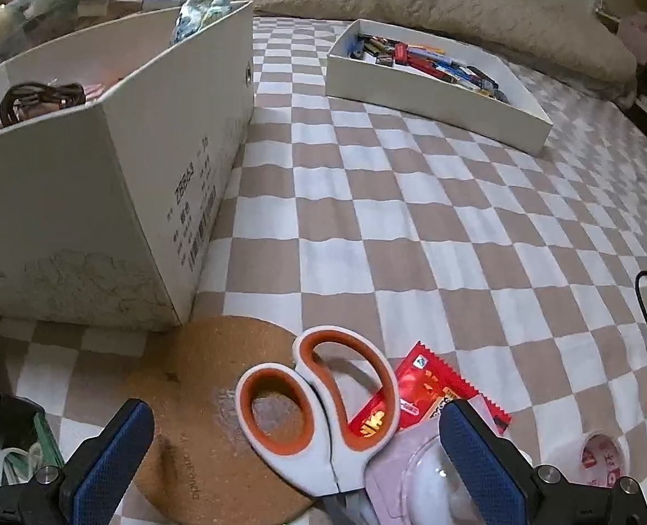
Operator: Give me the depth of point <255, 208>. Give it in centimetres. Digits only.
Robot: 21.1
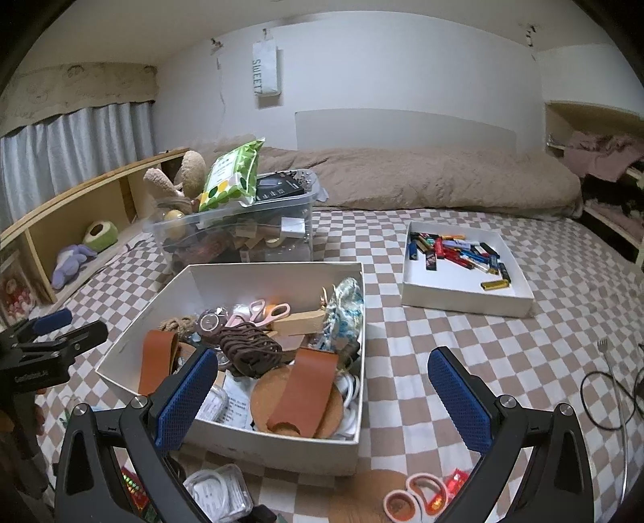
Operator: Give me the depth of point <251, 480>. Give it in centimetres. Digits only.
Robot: 19.5
